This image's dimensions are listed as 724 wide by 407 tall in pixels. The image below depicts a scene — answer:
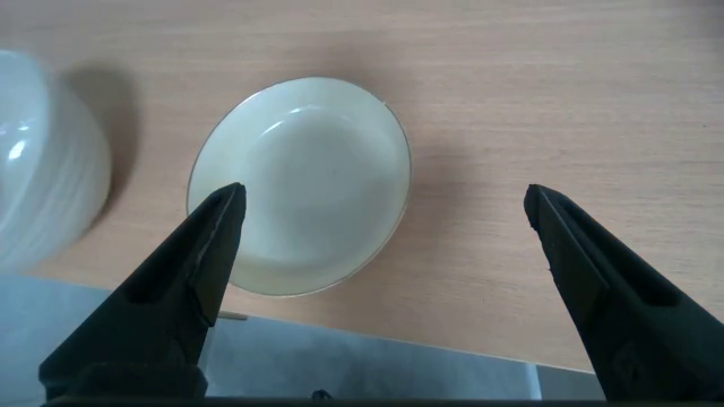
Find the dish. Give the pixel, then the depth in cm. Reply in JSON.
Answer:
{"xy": [299, 187], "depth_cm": 23.3}

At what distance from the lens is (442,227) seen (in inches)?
8.16

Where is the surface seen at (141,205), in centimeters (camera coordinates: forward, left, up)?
(25.1, 15.0, -0.2)

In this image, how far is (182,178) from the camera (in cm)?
25.3

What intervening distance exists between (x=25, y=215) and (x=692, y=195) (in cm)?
35.5

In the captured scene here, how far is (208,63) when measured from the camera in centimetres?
29.2

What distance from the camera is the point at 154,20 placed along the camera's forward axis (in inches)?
12.88

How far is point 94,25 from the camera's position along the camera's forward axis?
34.1 cm

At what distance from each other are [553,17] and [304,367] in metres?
0.93

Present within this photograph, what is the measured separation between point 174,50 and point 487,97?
0.831 feet

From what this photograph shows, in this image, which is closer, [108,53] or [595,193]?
[595,193]

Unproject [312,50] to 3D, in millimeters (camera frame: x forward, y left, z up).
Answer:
(277, 37, 114)

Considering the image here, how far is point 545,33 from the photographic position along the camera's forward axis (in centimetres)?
24.5

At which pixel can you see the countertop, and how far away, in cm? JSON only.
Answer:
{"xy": [543, 91], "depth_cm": 22.9}

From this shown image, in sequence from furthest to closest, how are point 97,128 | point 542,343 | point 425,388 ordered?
1. point 425,388
2. point 97,128
3. point 542,343

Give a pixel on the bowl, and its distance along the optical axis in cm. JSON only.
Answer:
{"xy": [45, 158], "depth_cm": 20.3}

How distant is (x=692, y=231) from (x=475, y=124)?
12.2cm

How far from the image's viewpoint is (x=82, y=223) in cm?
23.9

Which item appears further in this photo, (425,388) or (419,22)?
(425,388)

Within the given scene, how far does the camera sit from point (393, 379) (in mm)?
888
